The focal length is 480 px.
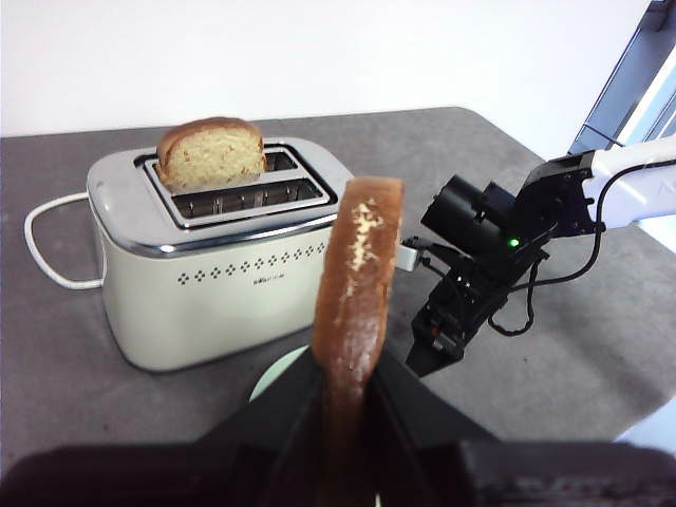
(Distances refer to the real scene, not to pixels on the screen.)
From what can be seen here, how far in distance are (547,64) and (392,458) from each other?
147.0 cm

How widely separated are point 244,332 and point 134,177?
182 millimetres

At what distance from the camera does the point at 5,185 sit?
647 millimetres

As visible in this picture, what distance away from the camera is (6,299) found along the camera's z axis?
51.9cm

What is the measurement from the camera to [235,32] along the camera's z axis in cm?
82.1

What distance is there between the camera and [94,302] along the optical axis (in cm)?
54.0

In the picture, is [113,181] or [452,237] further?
[452,237]

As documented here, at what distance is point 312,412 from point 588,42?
5.181 ft

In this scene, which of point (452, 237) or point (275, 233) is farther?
point (452, 237)

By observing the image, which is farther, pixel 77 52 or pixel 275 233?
pixel 77 52

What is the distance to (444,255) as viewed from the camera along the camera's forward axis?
0.482 meters

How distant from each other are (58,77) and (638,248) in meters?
1.020

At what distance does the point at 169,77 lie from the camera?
810 mm

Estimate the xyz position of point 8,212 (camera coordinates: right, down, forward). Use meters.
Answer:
(-0.428, -0.053, 0.612)

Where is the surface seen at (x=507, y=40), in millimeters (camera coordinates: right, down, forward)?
(400, -528, 1192)

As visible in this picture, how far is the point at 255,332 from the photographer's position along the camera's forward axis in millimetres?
505

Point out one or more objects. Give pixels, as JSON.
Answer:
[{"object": "white power cord", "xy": [30, 235]}]

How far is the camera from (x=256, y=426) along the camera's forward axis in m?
0.084
